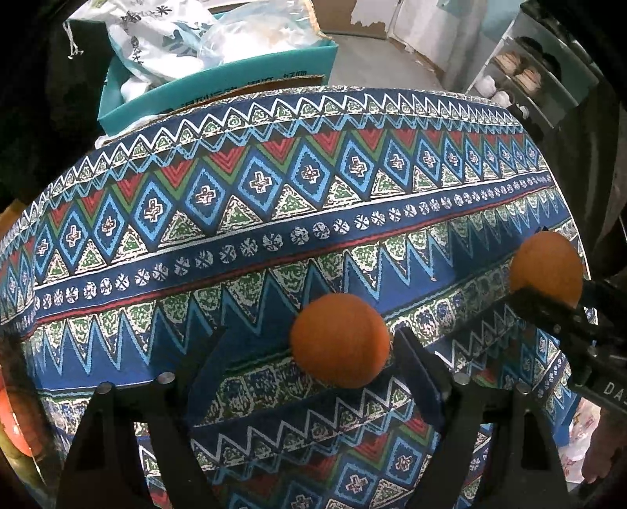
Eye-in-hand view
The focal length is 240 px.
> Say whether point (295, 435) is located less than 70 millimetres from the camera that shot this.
No
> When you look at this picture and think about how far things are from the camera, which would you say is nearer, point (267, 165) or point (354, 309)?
The closer one is point (354, 309).
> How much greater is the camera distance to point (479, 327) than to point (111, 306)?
It's 42 millimetres farther away.
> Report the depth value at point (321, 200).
153 millimetres.
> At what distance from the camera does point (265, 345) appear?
Maybe 125 millimetres.
